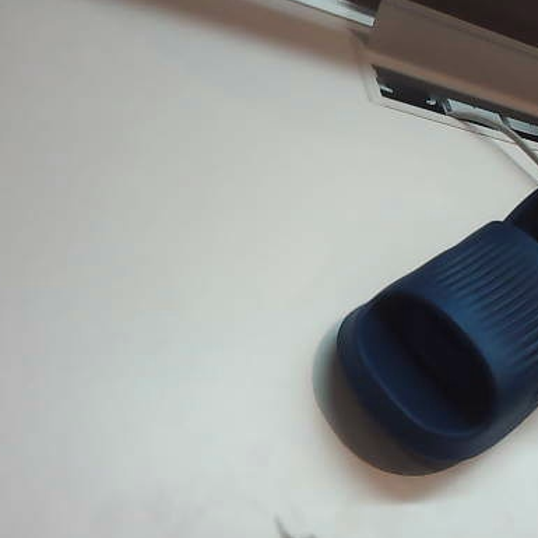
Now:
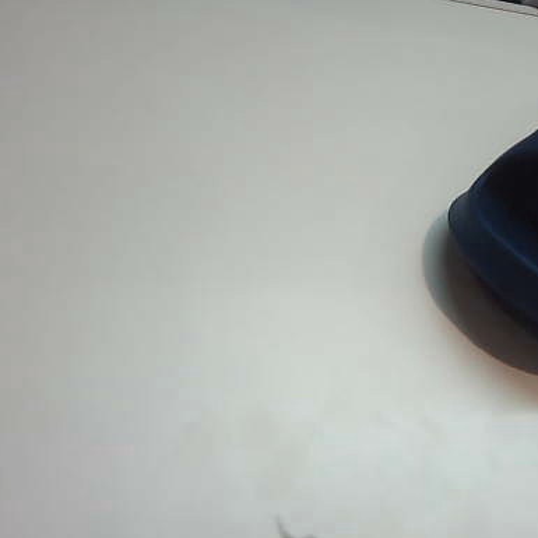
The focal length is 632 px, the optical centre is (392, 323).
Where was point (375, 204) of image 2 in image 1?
[282, 310]
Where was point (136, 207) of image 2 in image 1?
[79, 301]
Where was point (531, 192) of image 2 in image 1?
[405, 322]
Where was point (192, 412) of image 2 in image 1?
[105, 491]
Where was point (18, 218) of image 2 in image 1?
out of view
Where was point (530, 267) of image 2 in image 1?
[387, 394]
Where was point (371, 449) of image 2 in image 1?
[243, 529]
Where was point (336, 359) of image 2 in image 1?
[227, 451]
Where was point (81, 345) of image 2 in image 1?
[22, 427]
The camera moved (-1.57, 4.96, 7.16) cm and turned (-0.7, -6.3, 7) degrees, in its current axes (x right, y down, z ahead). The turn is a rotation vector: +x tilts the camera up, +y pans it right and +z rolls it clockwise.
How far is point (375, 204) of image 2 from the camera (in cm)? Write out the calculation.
Same point in image 1: (282, 310)
Lens distortion: small
Corrected for the turn = (282, 310) rotated by (0.7, 6.3, -7) degrees = (351, 312)
Parallax in y = 312 - 204 = 108 px
Pixels from centre = 312 - 323 = -11 px
Depth = (focal length · move down - pixels from centre · move ahead) / parallax = (632 · 4.96 - (-11) · 7.16) / 108 = (3134.72 - (-78.76)) / 108 = 3213.48 / 108 = 29.8 cm
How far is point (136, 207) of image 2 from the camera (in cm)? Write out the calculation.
Same point in image 1: (79, 301)
Lens distortion: small
Corrected for the turn = (79, 301) rotated by (0.7, 6.3, -7) degrees = (160, 327)
Parallax in y = 327 - 207 = 120 px
Pixels from centre = 327 - 323 = 4 px
Depth = (focal length · move down - pixels from centre · move ahead) / parallax = (632 · 4.96 - 4 · 7.16) / 120 = (3134.72 - 28.64) / 120 = 3106.08 / 120 = 25.9 cm
